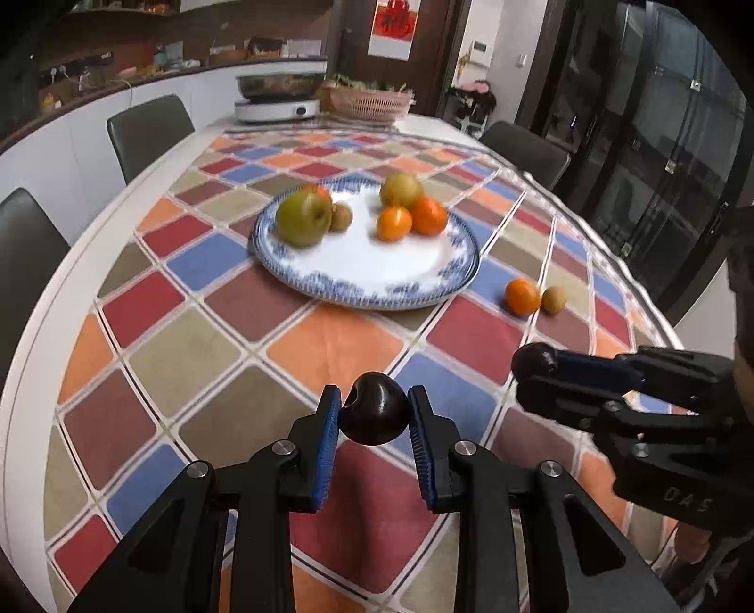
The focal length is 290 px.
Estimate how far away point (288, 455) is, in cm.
7.6
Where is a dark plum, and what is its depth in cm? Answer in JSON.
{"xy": [374, 414], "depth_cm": 10.8}
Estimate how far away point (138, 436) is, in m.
0.12
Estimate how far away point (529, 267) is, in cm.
29.4
